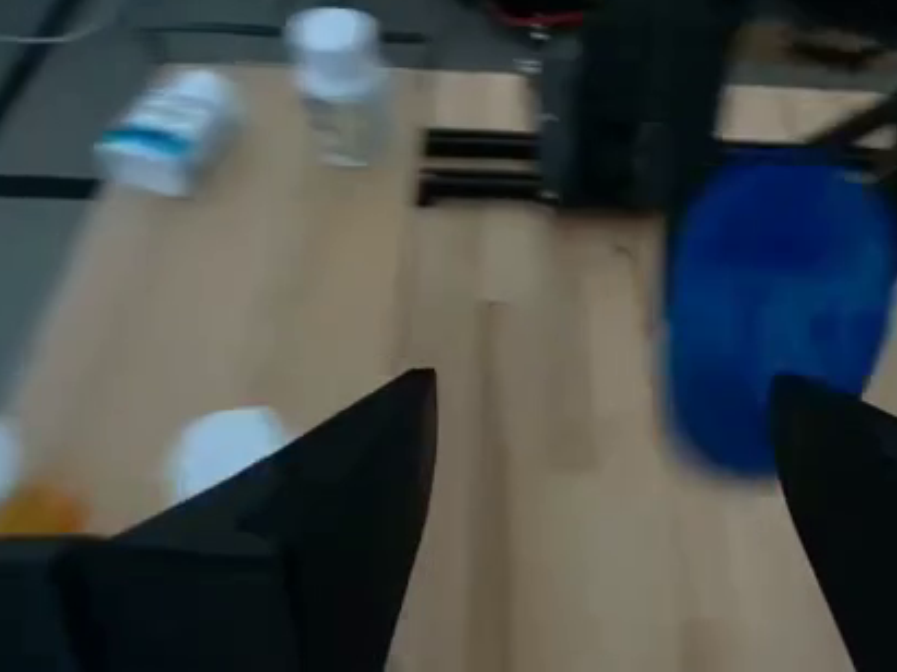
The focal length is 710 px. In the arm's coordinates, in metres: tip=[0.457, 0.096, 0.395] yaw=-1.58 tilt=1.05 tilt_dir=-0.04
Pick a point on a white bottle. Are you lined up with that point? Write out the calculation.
White bottle: pixel (332, 36)
Where the gripper would land if lowered straight down: below the picture
Offset right in the picture ≈ -0.135 m
Offset up in the picture ≈ 0.333 m
Picture right, in the arm's axes = (cos(yaw), sin(yaw)) = (cos(-1.58), sin(-1.58)) = (-0.009, -1.000)
Picture up, in the arm's axes = (-sin(yaw), cos(yaw)) = (1.000, -0.009)
Move = offset right · picture right + offset up · picture up = -0.135 · (-0.009, -1.000) + 0.333 · (1.000, -0.009) = (0.334, 0.132) m
Target = tip + move = (0.457, 0.096) + (0.334, 0.132) = (0.791, 0.228) m
Length of the move = √(0.334² + 0.132²) = 0.359 m
Lined up (within 0.02 m)? 0.359 ≥ 0.02, so no
